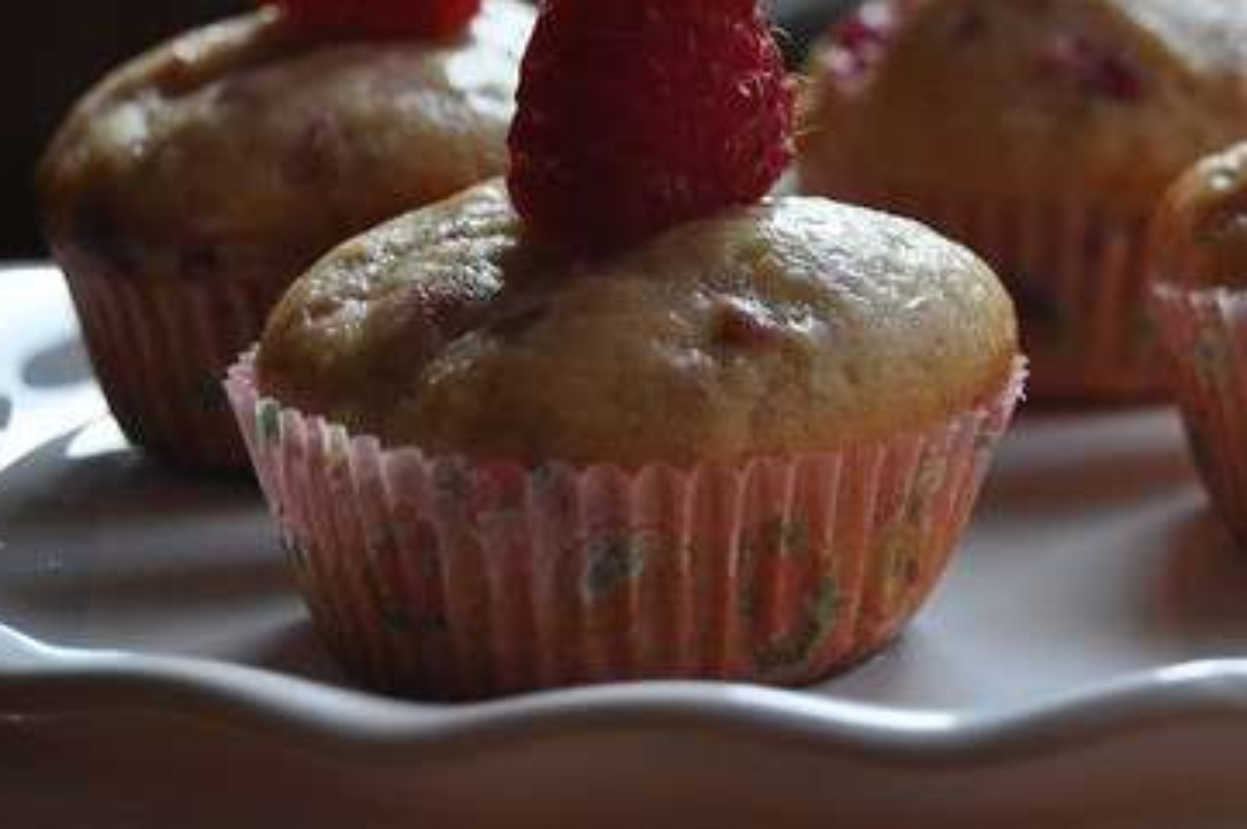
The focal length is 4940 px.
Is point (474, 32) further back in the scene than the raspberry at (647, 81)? yes
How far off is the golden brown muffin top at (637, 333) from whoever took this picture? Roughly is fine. 32 cm
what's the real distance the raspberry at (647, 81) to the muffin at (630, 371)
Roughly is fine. 2 cm
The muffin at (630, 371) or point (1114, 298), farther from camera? point (1114, 298)
